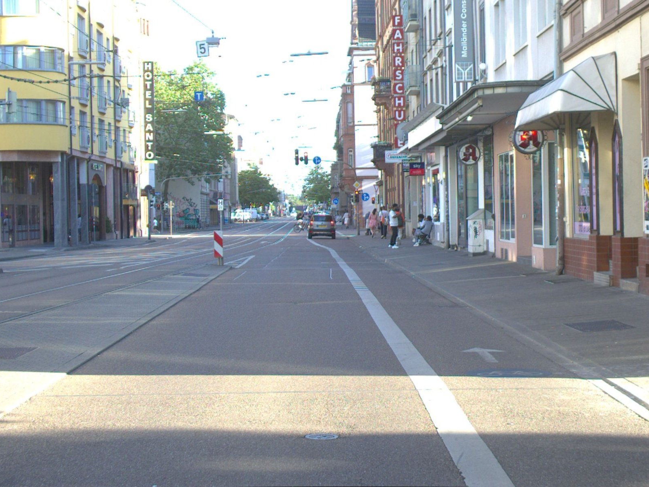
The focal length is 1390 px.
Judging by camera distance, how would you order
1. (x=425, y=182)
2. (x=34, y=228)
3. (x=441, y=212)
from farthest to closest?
(x=34, y=228) → (x=425, y=182) → (x=441, y=212)

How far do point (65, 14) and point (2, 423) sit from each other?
64706 mm

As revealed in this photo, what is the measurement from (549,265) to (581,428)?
20592mm

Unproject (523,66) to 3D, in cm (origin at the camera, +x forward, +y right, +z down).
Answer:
(3320, 478, -421)

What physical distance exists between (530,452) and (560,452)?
0.21 meters

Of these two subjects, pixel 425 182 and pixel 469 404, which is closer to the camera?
pixel 469 404

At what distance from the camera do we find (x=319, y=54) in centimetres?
6013

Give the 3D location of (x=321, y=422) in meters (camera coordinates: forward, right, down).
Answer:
(9.88, -0.02, 1.26)

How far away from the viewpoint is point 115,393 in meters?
11.5

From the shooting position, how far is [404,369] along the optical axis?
13051mm

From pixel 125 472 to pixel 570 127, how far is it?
19.4 metres

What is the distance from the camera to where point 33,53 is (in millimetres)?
71204

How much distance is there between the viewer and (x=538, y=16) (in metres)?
31.7

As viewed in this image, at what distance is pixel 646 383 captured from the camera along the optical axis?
11570mm

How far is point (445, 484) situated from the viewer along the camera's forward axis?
768cm

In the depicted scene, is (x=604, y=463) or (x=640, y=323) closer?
(x=604, y=463)

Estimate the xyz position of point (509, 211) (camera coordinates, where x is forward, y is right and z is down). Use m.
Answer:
(36.48, 4.86, -0.83)

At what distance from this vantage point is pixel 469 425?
31.8ft

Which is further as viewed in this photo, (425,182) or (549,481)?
(425,182)

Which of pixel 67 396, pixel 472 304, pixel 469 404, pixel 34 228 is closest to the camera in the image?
pixel 469 404

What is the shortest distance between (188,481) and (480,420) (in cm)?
285

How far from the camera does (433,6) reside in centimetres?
5945

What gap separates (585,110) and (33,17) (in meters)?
53.4
